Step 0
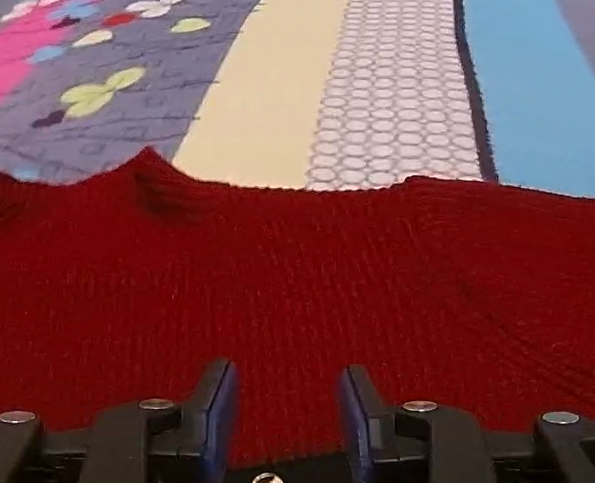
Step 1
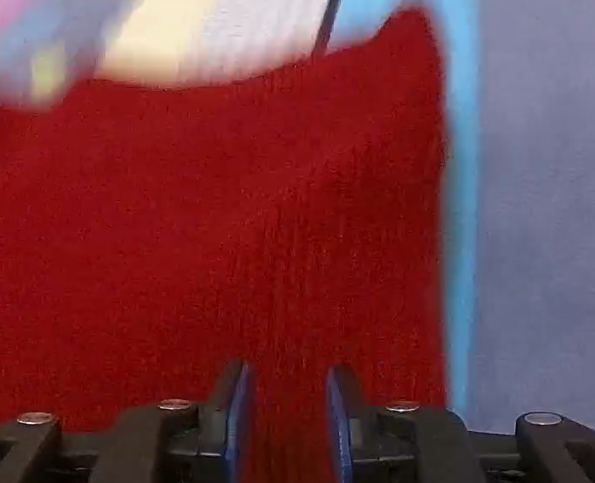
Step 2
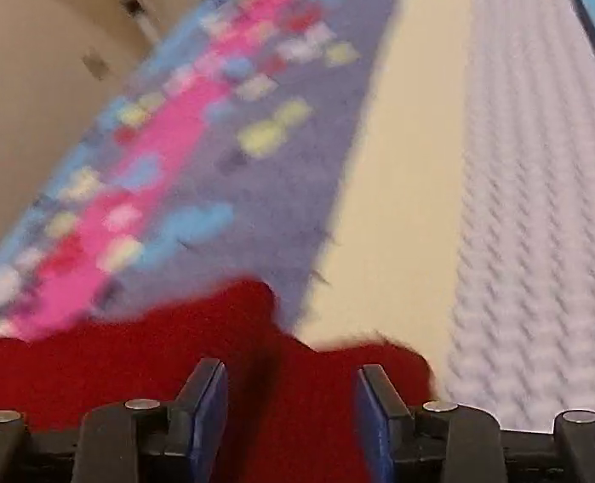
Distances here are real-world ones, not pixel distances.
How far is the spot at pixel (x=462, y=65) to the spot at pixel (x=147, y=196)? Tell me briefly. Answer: Looks like 12.2 inches.
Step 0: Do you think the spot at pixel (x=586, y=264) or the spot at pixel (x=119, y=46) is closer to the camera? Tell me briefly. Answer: The spot at pixel (x=586, y=264) sits closer.
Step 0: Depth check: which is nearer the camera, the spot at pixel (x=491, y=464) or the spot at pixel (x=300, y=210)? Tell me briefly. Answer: It's the spot at pixel (x=491, y=464).
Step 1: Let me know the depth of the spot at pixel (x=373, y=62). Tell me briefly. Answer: Its depth is about 12.7 inches.
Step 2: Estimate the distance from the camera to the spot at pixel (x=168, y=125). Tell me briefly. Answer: The camera is 28.6 inches from the spot at pixel (x=168, y=125).
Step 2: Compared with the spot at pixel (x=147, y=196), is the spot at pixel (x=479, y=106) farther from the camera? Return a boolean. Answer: false
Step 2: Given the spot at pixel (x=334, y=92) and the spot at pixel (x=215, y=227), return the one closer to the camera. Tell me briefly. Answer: The spot at pixel (x=215, y=227), by the look of it.
